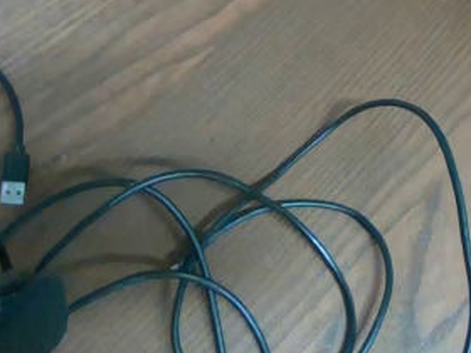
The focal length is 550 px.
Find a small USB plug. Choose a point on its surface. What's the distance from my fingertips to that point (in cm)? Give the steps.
Where the fingertips would meet: at (309, 301), depth: about 9.5 cm
Small USB plug: at (17, 160), depth: about 32.2 cm
Forward = object depth - fingertip depth = 32.2 - 9.5 = 22.7 cm
Right of the fingertips: about -17.5 cm
Down from the fingertips: about -0.3 cm
Straight-line distance = sqrt(forward^2 + right^2 + down^2) = sqrt(22.7^2 + (-17.5)^2 + (-0.3)^2) = 28.7 cm
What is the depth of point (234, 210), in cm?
33.7
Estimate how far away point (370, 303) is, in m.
0.326
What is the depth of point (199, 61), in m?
0.385
